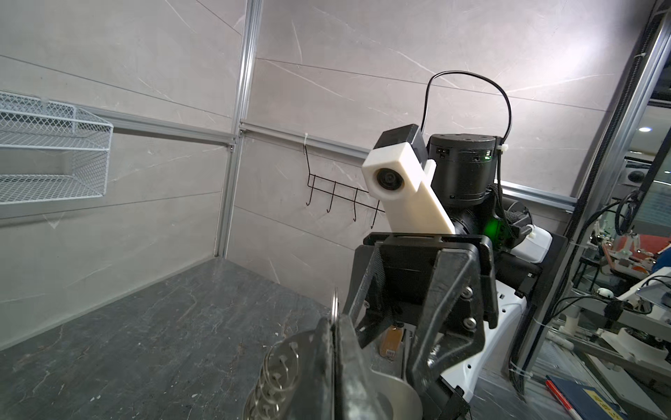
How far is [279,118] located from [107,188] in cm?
49.4

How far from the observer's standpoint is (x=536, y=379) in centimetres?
66.4

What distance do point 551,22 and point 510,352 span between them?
79.4cm

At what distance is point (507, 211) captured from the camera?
261 millimetres

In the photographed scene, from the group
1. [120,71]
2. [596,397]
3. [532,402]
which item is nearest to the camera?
[120,71]

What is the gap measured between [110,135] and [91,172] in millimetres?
91

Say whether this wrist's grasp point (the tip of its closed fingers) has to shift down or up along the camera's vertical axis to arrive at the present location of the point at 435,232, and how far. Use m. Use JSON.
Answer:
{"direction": "up", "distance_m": 0.026}

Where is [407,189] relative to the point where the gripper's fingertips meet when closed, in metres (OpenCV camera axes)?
(0.048, -0.057, 0.059)

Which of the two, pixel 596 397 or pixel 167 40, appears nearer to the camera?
pixel 167 40

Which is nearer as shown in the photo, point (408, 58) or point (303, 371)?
point (303, 371)

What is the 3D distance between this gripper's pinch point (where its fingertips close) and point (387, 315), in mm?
115

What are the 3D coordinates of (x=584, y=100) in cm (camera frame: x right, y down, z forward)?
(58.9, -21.6, 55.1)

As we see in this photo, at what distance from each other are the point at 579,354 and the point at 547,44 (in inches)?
39.00

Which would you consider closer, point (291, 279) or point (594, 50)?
point (594, 50)

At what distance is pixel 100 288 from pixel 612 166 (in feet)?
4.021

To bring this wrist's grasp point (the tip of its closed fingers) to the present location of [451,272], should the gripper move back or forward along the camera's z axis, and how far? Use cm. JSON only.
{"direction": "forward", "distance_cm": 5.0}

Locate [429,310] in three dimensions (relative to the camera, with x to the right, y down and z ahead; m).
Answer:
(0.053, 0.059, 0.132)

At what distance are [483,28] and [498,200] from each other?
57.6 centimetres

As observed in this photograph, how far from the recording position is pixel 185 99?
2.161ft

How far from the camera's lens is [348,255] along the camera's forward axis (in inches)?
30.81

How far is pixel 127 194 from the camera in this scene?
58.3 centimetres

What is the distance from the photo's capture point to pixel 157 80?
58.2 centimetres

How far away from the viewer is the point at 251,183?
0.878m

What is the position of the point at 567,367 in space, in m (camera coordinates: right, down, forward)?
(0.739, 0.501, 0.745)

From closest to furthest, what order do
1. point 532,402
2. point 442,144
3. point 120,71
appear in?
point 442,144 → point 120,71 → point 532,402

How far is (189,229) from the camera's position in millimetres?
777

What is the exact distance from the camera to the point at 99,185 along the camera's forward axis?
0.439 metres
